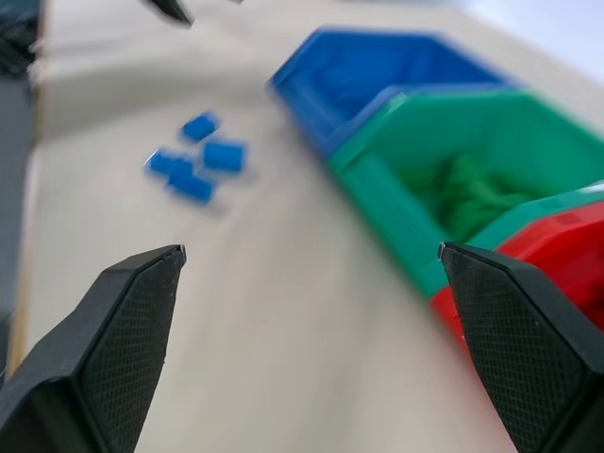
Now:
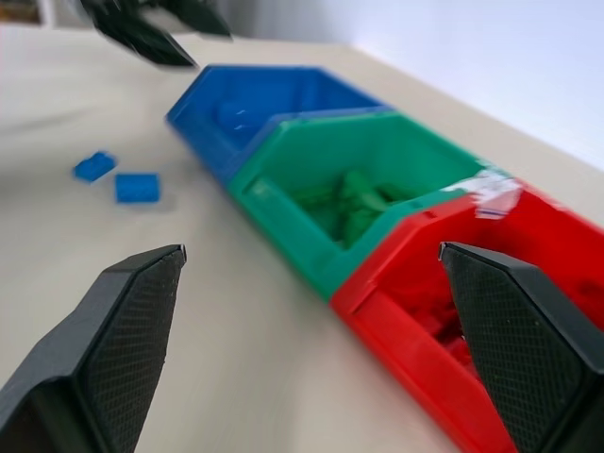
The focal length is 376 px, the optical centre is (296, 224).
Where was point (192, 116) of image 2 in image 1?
[297, 82]
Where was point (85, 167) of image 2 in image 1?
[192, 126]
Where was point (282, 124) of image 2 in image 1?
[394, 97]
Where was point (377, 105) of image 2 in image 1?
[501, 82]
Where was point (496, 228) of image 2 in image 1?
out of view
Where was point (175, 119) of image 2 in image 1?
[278, 84]
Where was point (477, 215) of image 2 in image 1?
out of view
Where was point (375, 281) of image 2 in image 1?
hidden
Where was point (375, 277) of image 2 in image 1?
hidden
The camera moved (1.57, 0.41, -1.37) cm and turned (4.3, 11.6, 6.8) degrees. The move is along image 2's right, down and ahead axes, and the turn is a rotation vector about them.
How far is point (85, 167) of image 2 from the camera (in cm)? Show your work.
Same point in image 1: (192, 126)
Lens distortion: small
Corrected for the turn = (192, 126) rotated by (-4.3, -11.6, -6.8) degrees = (96, 167)
Shift in x = 96 - 85 = 11 px
Pixels from centre = 96 - 296 = -200 px
Depth = (focal length * move right - pixels from centre * move ahead) / shift = (376 * 1.57 - (-200) * (-1.37)) / 11 = (590.32 - 274) / 11 = 316.32 / 11 = 28.8 cm
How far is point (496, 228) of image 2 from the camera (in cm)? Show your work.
Same point in image 1: out of view, so can't triangulate
Estimated depth ~ 27.8 cm
